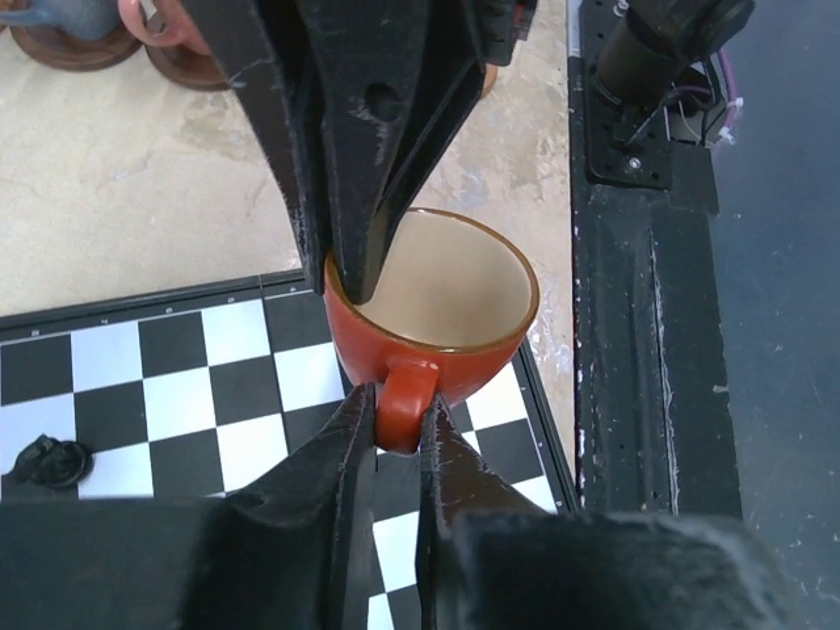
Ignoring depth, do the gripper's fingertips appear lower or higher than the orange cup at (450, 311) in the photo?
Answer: Lower
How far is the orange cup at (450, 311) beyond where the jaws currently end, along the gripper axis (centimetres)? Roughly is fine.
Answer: 4 centimetres
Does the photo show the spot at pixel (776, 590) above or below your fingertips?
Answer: Below
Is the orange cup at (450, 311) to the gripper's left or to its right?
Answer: Right
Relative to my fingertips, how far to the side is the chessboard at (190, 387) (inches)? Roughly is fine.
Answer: Left: 5 inches
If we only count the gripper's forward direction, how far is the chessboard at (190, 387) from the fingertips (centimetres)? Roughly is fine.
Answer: 8 centimetres
